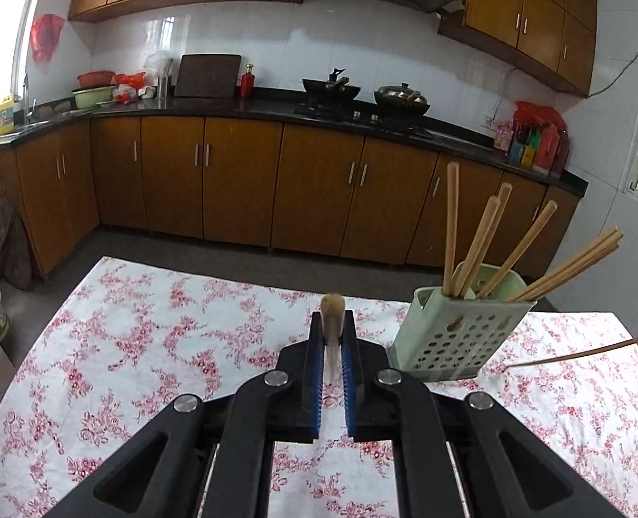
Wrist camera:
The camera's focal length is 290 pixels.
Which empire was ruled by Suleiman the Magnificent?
The Ottoman Empire
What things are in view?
A gripper, a patterned tablecloth, a holder with wooden sticks, cabinets, a dark countertop, pans and a red bottle are in view.
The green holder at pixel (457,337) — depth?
approximately 27.8 cm
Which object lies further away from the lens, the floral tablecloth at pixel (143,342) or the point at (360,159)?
the point at (360,159)
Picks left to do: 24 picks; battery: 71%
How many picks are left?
24 picks
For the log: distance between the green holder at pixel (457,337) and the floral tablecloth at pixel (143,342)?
approximately 35.9 cm
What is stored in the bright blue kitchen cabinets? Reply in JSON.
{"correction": "The cabinets are brown, not bright blue", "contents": "not visible, the doors are closed"}
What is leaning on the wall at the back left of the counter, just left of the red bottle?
A dark rectangular board
